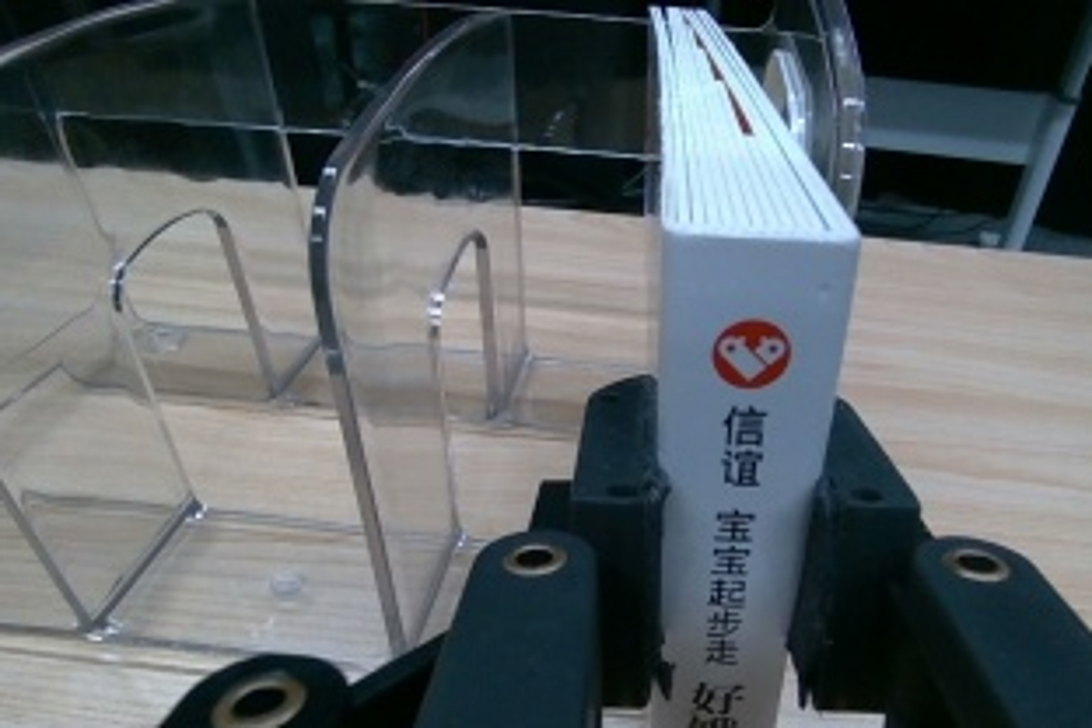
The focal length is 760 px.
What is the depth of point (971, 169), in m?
1.85
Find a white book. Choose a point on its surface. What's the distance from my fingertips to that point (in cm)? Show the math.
Where the fingertips would meet: pixel (710, 464), depth ≈ 11.2 cm
White book: pixel (761, 236), depth ≈ 6.4 cm
Ahead = object depth − fingertip depth = 6.4 − 11.2 = -4.8 cm
Right of the fingertips ≈ 0.1 cm
Down from the fingertips ≈ -2.2 cm
Distance = √(ahead² + right² + down²) = √((-4.8)² + 0.1² + (-2.2)²) = 5.3 cm
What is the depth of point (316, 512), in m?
0.23
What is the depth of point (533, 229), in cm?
38.7
